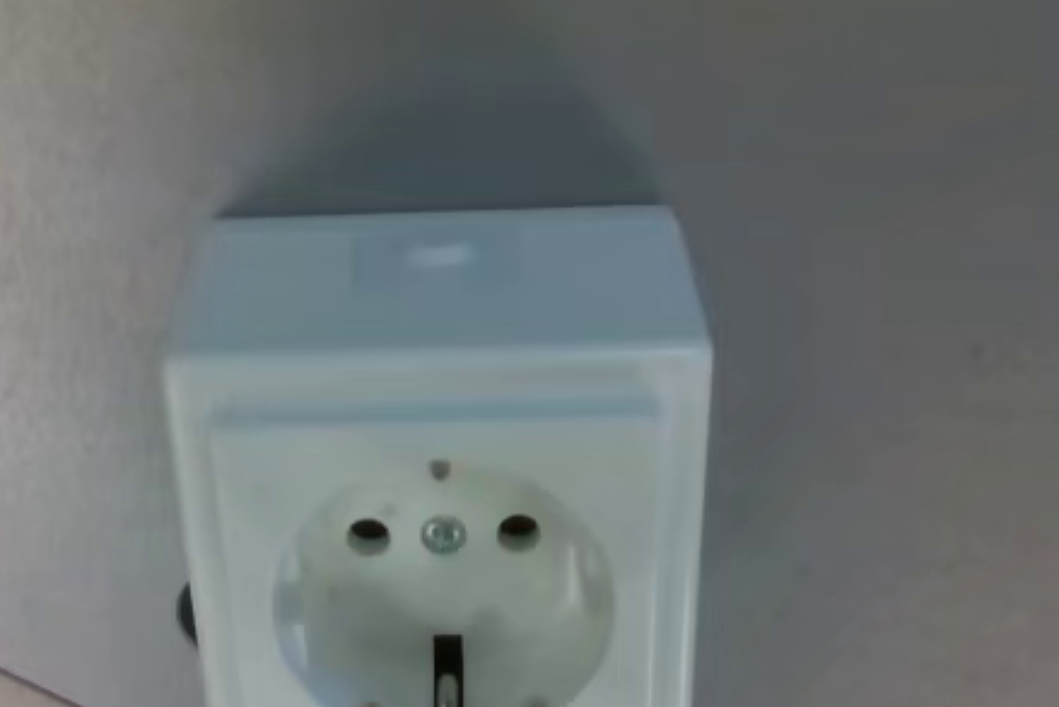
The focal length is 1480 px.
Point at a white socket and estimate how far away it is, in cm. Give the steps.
Pixel: (437, 413)
Edge pixels: (181, 501), (700, 490)
Size in pixels = √((700 − 181)² + (501 − 490)²) = 519 px
Physical size ≈ 5.8 cm
Depth = focal length × physical size / size in pixels = 1480 × 5.8 / 519 = 16.5 cm
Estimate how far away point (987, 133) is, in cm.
18.8
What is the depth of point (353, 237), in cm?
18.7
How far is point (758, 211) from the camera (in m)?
0.19
